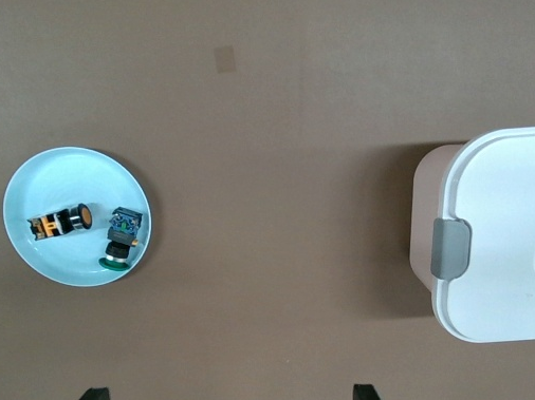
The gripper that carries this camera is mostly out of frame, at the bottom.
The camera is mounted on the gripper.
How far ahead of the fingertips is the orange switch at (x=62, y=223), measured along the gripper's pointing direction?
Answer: 35.1 cm
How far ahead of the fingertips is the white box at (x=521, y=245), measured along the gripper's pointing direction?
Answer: 26.4 cm
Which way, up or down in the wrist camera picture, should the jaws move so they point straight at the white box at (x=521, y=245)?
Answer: Up
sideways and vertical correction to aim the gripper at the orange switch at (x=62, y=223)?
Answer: Left by 23.7 cm, then up by 5.1 cm
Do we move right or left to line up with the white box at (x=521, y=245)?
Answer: Right
